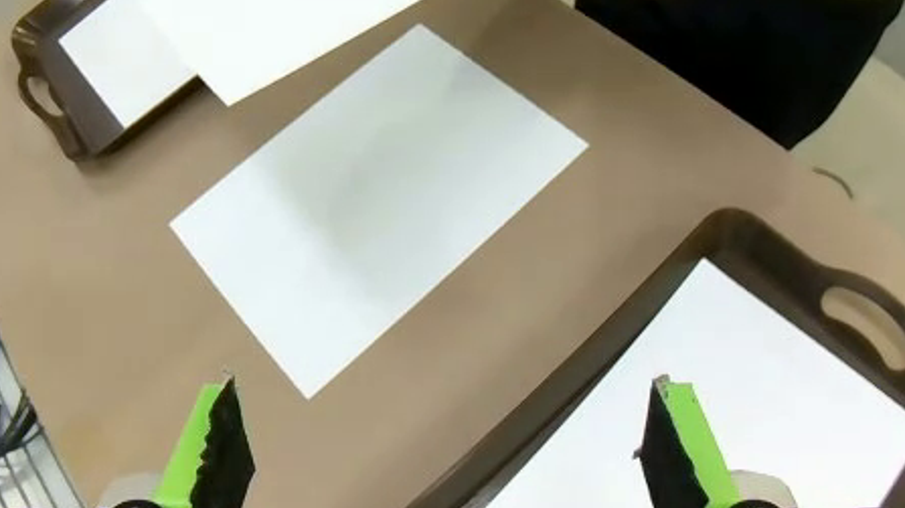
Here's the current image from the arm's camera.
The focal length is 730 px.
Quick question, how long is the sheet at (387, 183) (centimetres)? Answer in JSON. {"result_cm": 29}
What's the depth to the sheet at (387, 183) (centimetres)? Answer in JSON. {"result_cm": 59}
